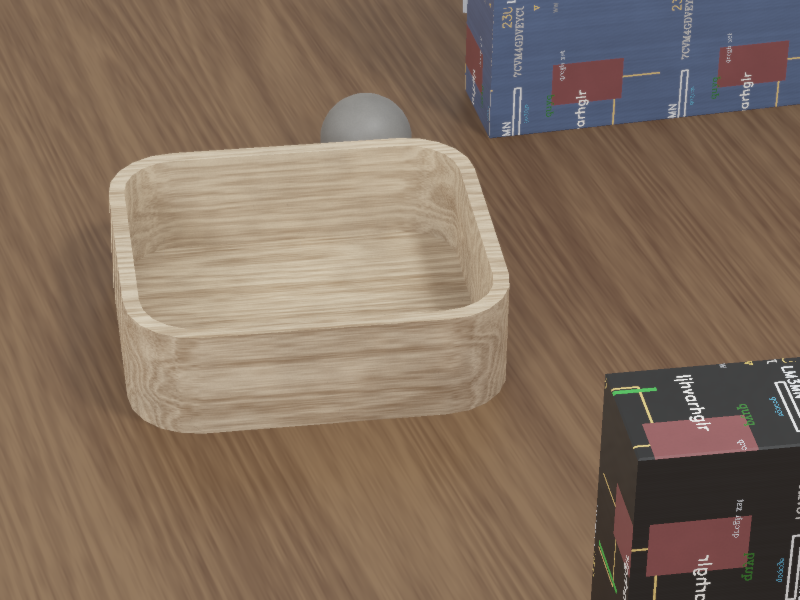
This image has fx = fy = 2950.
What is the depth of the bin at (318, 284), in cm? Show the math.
Real size ~ 19.5 cm
Opposite edges: (115, 298), (507, 271)
Size in pixels = sqrt((507 - 115)**2 + (298 - 271)**2) = 393 px
Distance from the camera = focal length * real size / size in pixels = 2950 * 19.5 / 393 = 146.4 cm
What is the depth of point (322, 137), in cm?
162.2
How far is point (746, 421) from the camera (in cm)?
118.0
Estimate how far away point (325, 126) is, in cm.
162.0
